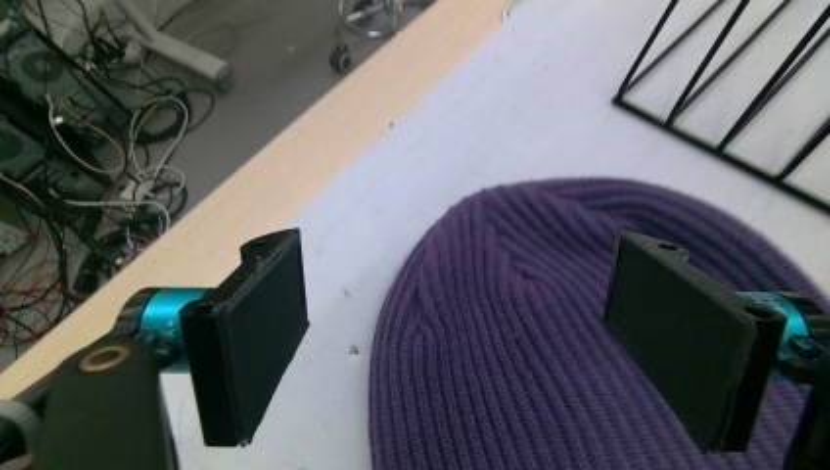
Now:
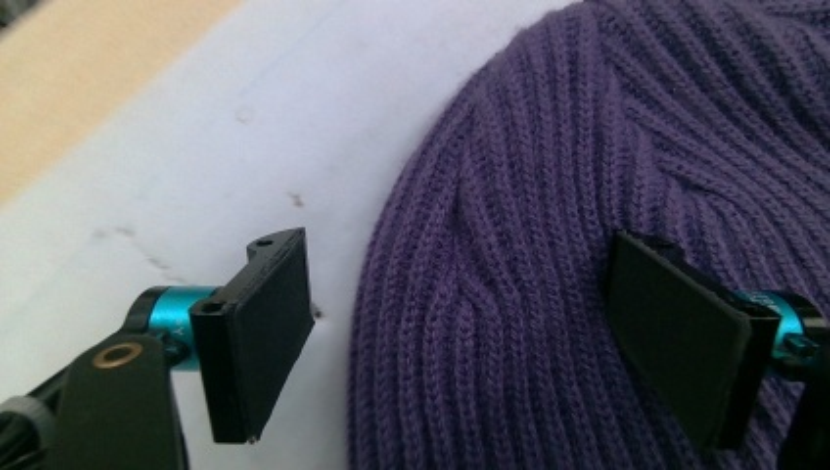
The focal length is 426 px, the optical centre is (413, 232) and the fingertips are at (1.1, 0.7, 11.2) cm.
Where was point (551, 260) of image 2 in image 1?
[459, 314]
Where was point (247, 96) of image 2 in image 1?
[321, 240]
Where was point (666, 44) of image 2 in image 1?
[515, 211]
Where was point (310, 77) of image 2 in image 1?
[353, 229]
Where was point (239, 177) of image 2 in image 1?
[317, 282]
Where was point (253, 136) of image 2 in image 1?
[325, 261]
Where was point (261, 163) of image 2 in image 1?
[328, 274]
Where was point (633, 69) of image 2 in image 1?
[502, 223]
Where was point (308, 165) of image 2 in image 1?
[352, 274]
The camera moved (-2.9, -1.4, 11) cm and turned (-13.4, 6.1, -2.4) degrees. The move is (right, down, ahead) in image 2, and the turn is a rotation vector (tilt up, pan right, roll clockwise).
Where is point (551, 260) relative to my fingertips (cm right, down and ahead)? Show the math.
Match in image 1: (459, 314)
Lens distortion: small
With the camera's turn undone = (459, 314) rotated by (13.4, -6.1, 2.4) degrees = (412, 214)
Parallax in x = 412 − 551 = -139 px
Pixels from centre = 412 − 413 = -1 px
Depth = (focal length × move right − pixels from centre × move ahead) ÷ parallax = (426 × (-2.9) − (-1) × 11) ÷ (-139) = (-1235.4 − (-11)) ÷ (-139) = -1224.4 ÷ (-139) = 8.8 cm
Right of the camera = (x − centre x) × depth ÷ focal length = (551 − 413) × 8.8 ÷ 426 = 2.9 cm
Down from the camera = (y − centre y) × depth ÷ focal length = (260 − 232) × 8.8 ÷ 426 = 0.6 cm
From the fingertips = (right, down, depth) − fingertips = (2.9, 0.6, 8.8) − (1.1, 0.7, 11.2) = (1.8, -0.1, -2.4) cm
Is that point where the fingertips would close? yes
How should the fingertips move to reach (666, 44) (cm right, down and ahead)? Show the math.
Match in image 1: (515, 211)
Lens distortion: small
With the camera's turn undone = (515, 211) rotated by (13.4, -6.1, 2.4) degrees = (474, 113)
Parallax in x = 474 − 666 = -192 px
Pixels from centre = 474 − 413 = 61 px
Depth = (focal length × move right − pixels from centre × move ahead) ÷ parallax = (426 × (-2.9) − 61 × 11) ÷ (-192) = (-1235.4 − 671) ÷ (-192) = -1906.4 ÷ (-192) = 9.9 cm
Right of the camera = (x − centre x) × depth ÷ focal length = (666 − 413) × 9.9 ÷ 426 = 5.9 cm
Down from the camera = (y − centre y) × depth ÷ focal length = (44 − 232) × 9.9 ÷ 426 = -4.4 cm
From the fingertips = (right, down, depth) − fingertips = (5.9, -4.4, 9.9) − (1.1, 0.7, 11.2) = (4.8, -5.1, -1.3) cm
Is that point where the fingertips would close? no
